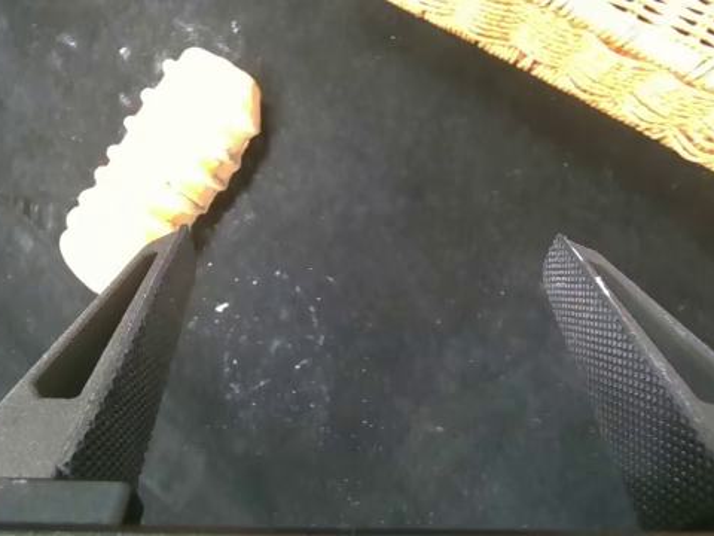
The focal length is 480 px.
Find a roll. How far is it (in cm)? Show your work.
Position in the image: (165, 166)
Edges: (90, 287), (231, 65)
Span in the image = sqrt((231 - 90)^2 + (287 - 65)^2) = 263 px
Actual span: about 15.1 cm
Distance from the camera = focal length * actual span / span in the image = 480 * 15.1 / 263 = 27.6 cm
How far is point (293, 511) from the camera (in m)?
0.27
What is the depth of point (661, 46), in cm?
16.6
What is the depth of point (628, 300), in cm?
10.0
